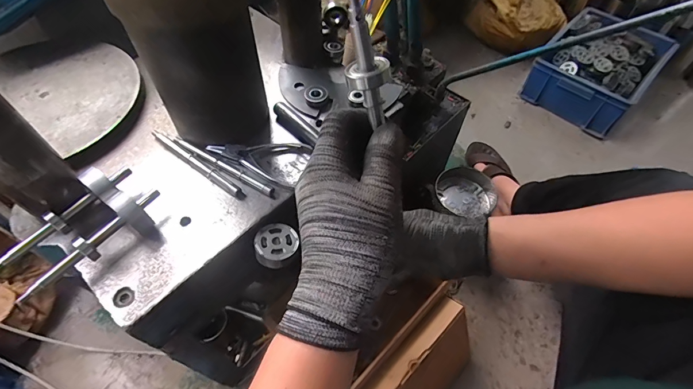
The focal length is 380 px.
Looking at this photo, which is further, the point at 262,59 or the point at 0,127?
the point at 262,59

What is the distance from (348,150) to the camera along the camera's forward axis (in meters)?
0.26

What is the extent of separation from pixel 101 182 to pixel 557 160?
1135 millimetres

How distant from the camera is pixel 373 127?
0.907 feet

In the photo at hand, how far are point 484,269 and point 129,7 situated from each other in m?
0.43

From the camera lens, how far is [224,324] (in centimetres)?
75.8

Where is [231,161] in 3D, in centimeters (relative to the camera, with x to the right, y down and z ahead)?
(-15.0, -4.3, 49.0)

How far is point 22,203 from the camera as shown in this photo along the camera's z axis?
40.3 centimetres

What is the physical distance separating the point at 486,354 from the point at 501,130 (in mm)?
679

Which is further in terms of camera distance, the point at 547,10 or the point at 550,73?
the point at 547,10

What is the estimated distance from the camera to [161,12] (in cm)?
33.5

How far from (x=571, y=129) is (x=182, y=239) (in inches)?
47.36

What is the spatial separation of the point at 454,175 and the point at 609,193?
13.40 inches

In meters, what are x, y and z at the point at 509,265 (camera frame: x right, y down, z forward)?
(0.176, 0.077, 0.405)

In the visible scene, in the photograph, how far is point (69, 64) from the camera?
0.58m

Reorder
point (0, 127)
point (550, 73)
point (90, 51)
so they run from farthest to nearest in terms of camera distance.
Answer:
point (550, 73), point (90, 51), point (0, 127)

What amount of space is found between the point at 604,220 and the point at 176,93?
480 mm

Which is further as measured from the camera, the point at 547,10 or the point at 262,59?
the point at 547,10

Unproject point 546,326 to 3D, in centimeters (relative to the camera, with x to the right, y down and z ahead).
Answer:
(44.5, 29.5, 83.7)

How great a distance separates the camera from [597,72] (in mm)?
1155

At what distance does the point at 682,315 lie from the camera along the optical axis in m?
0.40

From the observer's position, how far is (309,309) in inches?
8.90

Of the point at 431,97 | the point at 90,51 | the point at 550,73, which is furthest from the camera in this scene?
the point at 550,73
